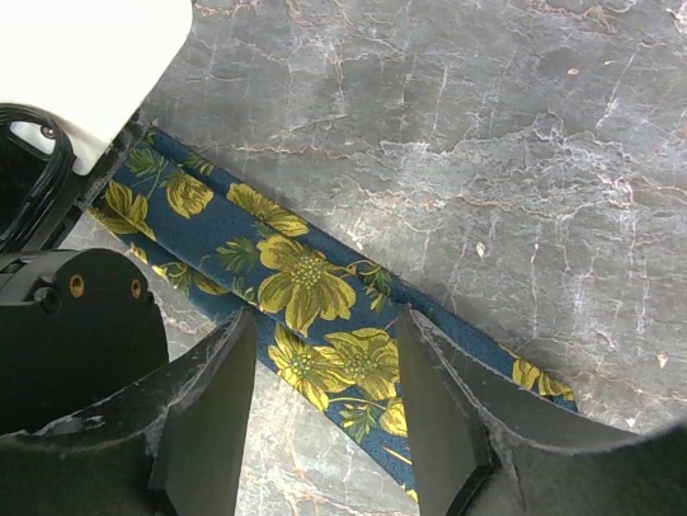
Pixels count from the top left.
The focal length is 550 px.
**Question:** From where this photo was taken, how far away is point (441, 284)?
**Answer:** 21.8cm

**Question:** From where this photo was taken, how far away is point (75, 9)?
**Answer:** 12.5cm

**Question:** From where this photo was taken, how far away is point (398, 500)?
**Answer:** 21.9cm

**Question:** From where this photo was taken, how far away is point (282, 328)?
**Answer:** 22.7cm

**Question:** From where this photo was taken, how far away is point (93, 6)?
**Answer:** 12.5cm

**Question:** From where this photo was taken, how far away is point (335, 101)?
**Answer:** 23.7cm

